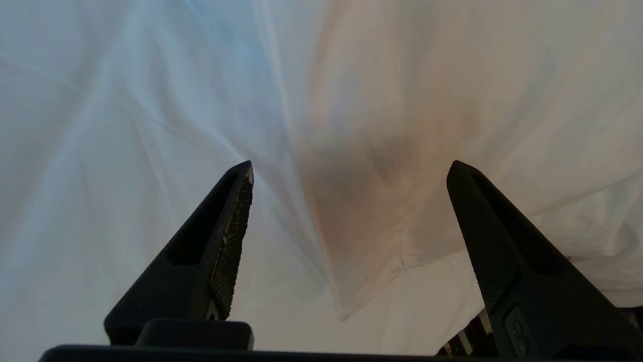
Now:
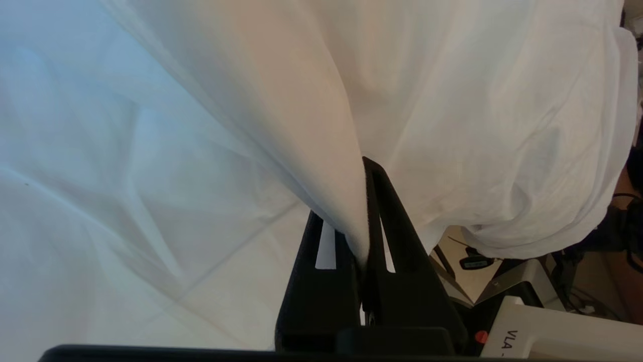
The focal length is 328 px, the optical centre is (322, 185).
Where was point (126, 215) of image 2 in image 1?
[296, 183]
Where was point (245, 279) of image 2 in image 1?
[369, 258]
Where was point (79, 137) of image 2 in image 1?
[274, 115]
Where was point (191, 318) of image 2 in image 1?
[327, 278]
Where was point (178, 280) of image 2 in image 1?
[323, 244]
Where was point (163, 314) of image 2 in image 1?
[309, 269]
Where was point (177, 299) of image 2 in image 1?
[320, 260]
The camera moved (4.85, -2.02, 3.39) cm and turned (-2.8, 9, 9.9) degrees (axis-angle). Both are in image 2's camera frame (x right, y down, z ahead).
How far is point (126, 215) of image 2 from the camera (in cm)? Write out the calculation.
Same point in image 1: (296, 183)
Lens distortion: small
Corrected for the turn = (296, 183) rotated by (2.8, -9, -9.9) degrees = (242, 176)
Disparity in x = 242 − 126 = 116 px
Pixels from centre = 242 − 322 = -80 px
Depth = (focal length × move right − pixels from centre × move ahead) / disparity = (328 × 4.85 − (-80) × 3.39) / 116 = (1590.8 − (-271.2)) / 116 = 1862 / 116 = 16.1 cm
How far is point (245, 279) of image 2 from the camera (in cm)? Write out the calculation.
Same point in image 1: (369, 258)
Lens distortion: small
Corrected for the turn = (369, 258) rotated by (2.8, -9, -9.9) degrees = (327, 236)
Disparity in x = 327 − 245 = 82 px
Pixels from centre = 327 − 322 = 5 px
Depth = (focal length × move right − pixels from centre × move ahead) / disparity = (328 × 4.85 − 5 × 3.39) / 82 = (1590.8 − 16.95) / 82 = 1573.85 / 82 = 19.2 cm
